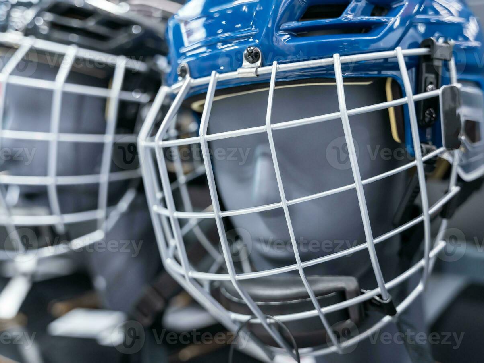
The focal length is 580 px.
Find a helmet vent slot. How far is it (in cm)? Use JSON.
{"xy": [341, 15], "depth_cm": 37.5}
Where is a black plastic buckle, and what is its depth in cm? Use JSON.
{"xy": [431, 78], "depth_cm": 38.6}
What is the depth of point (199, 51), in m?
0.40
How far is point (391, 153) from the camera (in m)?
0.40
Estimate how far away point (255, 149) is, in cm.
40.3
